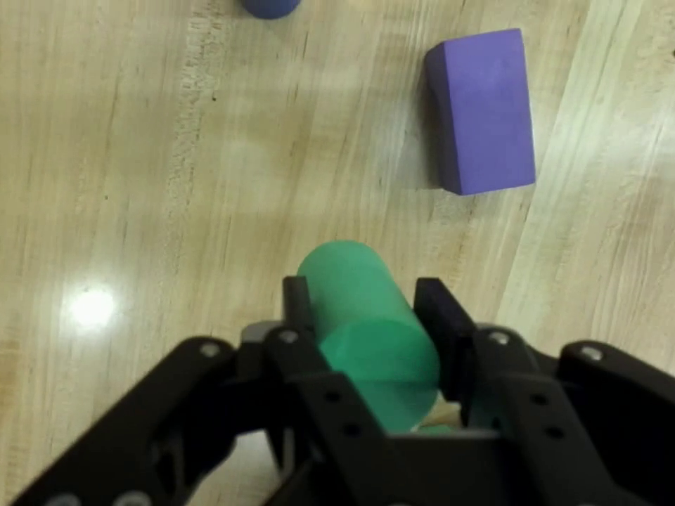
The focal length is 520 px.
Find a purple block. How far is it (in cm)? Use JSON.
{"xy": [477, 62], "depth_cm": 25.1}
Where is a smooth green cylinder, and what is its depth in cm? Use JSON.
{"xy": [377, 346], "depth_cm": 13.8}
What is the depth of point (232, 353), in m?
0.12
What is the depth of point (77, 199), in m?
0.32
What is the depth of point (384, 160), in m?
0.30
